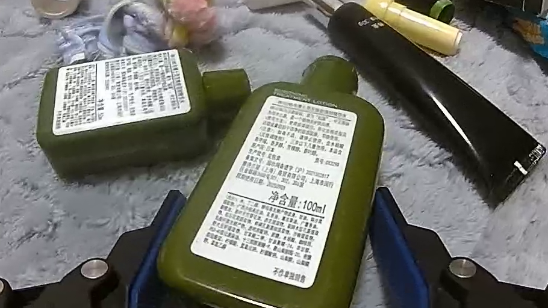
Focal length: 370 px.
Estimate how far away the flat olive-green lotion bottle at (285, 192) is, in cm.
10.1
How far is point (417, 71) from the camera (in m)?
0.154
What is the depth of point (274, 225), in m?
0.088
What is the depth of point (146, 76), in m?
0.131
